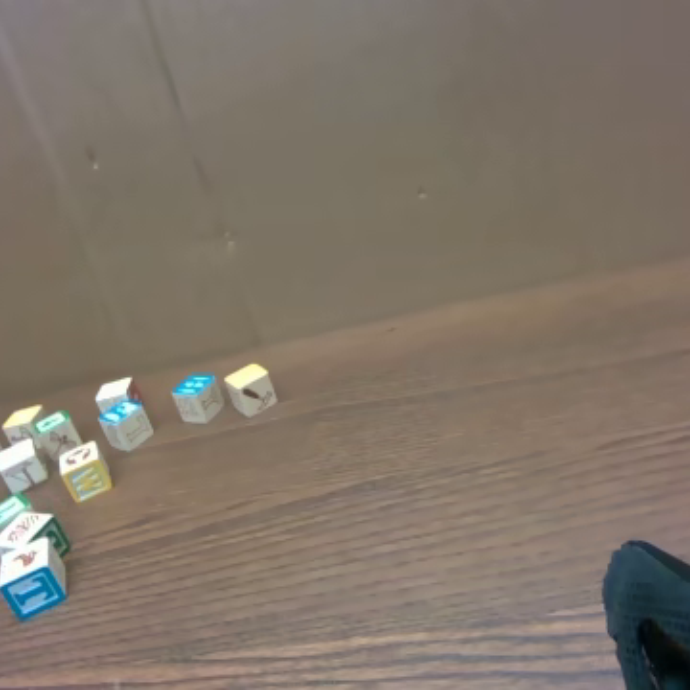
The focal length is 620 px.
How far must the arm move sideways so the gripper is aligned with the ball cube at <196, 393>? Answer: Left: 98 mm.
how much further forward from the jaw tips to the ball cube at <196, 393> Answer: 388 mm.
